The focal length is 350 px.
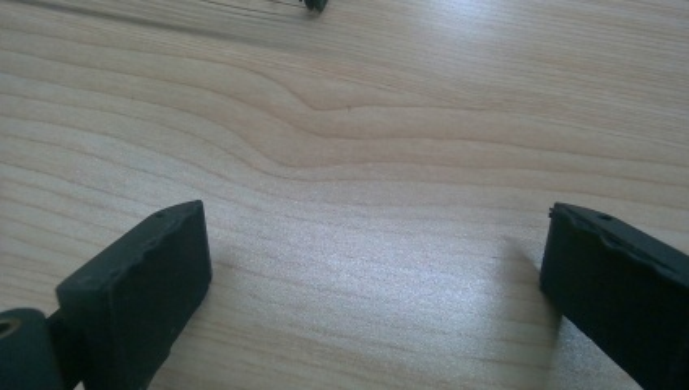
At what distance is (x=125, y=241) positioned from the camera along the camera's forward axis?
0.218 ft

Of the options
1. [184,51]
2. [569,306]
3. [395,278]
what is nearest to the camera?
[569,306]

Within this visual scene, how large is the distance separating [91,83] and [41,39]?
3.6cm

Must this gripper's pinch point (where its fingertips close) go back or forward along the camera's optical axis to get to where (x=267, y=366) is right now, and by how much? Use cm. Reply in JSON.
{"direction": "back", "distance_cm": 2.2}

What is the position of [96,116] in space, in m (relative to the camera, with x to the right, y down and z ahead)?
(-0.088, -0.028, 0.124)

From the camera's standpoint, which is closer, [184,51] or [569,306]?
[569,306]

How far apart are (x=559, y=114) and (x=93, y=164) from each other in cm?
16.2

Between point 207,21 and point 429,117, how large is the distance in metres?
0.100

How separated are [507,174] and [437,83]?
0.043 metres

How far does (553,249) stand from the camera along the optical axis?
0.265 feet

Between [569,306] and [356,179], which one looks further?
[356,179]

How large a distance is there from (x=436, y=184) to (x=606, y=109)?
0.238ft

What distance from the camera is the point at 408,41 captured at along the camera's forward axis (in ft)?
0.464

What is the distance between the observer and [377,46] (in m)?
0.140

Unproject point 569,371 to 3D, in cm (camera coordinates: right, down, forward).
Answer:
(5.8, 4.5, 9.0)

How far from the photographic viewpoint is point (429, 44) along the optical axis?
0.461 ft

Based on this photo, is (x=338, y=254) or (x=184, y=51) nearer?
(x=338, y=254)

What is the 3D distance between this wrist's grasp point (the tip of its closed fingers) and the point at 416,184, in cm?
1.8

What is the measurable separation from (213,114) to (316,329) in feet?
0.266

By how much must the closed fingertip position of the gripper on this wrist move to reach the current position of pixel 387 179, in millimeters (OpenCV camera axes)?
(5, -11, 2)

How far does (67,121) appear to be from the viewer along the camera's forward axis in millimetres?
123

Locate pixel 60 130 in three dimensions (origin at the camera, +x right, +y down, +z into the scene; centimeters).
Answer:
(-9.8, -2.2, 12.1)

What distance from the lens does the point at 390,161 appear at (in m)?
0.117

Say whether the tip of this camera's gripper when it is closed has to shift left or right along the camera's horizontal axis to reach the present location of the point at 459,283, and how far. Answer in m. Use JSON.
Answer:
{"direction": "right", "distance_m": 0.024}

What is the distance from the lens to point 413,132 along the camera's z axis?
0.402 feet

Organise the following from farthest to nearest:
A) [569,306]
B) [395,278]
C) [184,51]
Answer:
[184,51] → [395,278] → [569,306]

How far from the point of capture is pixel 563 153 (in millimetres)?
119
